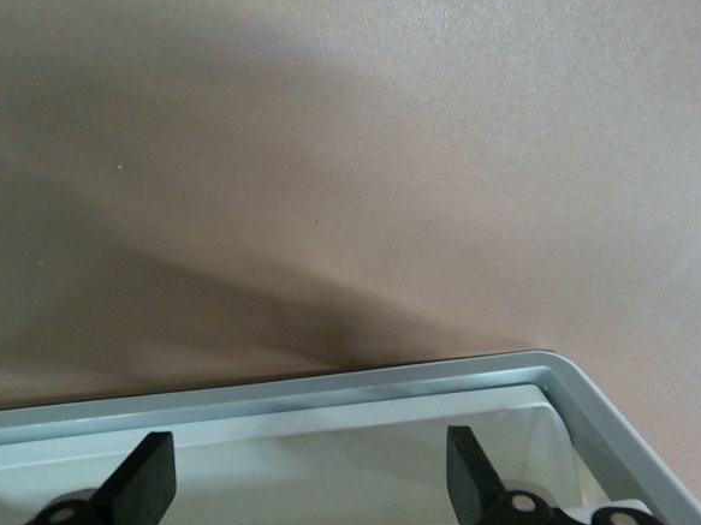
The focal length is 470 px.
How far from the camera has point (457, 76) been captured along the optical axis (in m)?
0.15

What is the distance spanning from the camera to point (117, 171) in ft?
0.51

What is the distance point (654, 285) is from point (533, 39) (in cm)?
12.0

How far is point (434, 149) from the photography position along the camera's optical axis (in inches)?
6.45

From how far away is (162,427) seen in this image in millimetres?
190

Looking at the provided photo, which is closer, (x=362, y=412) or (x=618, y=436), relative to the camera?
(x=618, y=436)

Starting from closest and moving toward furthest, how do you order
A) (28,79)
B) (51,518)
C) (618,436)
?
(51,518) < (28,79) < (618,436)

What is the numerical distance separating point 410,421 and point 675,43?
0.16 metres

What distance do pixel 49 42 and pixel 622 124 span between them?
18.9cm

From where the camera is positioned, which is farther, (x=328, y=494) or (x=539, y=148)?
(x=328, y=494)

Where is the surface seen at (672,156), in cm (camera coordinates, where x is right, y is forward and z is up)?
(11.9, 17.3, 3.9)

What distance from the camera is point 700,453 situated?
0.26m

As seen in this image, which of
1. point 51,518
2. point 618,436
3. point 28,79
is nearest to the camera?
point 51,518

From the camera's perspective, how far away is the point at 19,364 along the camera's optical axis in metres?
0.19

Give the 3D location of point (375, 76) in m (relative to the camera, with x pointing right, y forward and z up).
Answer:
(0.008, 0.150, 0.060)

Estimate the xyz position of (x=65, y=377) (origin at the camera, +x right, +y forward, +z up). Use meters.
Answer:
(-0.122, 0.195, -0.049)

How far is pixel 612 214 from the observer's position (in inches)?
7.17

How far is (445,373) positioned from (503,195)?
79 millimetres

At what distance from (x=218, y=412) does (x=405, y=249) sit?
102 millimetres

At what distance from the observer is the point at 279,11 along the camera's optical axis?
139mm

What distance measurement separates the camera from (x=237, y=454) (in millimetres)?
188

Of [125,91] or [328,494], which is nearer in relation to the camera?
[125,91]

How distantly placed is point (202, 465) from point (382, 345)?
8.9 centimetres
